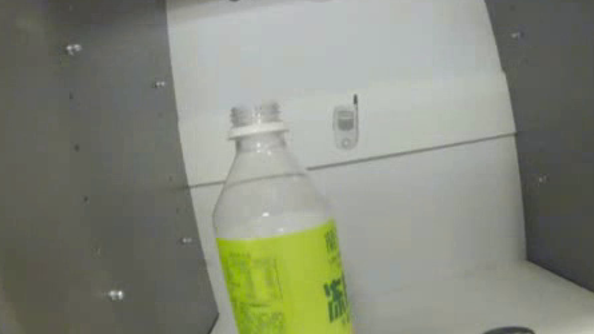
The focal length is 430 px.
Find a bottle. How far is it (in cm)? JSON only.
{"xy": [278, 237], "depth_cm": 19.0}
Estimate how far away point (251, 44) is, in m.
0.450
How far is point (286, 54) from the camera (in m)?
0.451
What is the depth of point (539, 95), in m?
0.381
